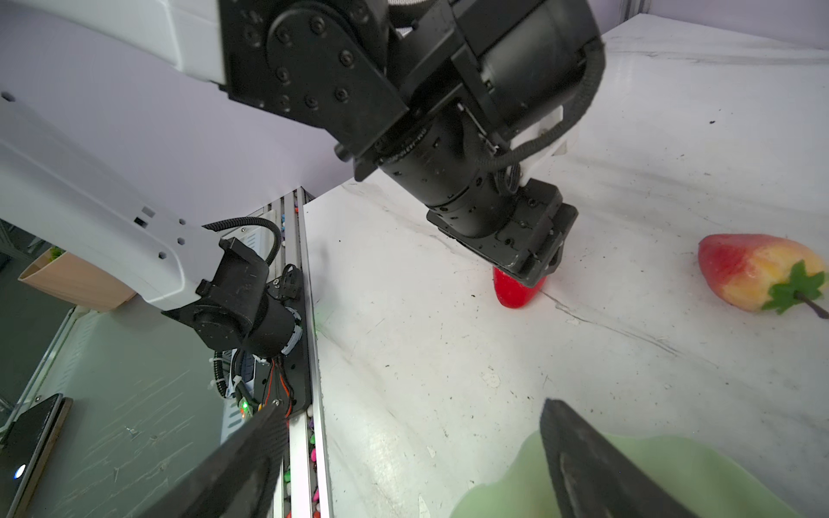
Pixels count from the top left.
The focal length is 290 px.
Determine the axial distance between the fingertips and the large pale strawberry @ (x=744, y=268). Roughly is fine.
0.12 m
Relative to my fingertips, how far to the side is the large pale strawberry @ (x=744, y=268)? Roughly is fine.
right 0.25 m
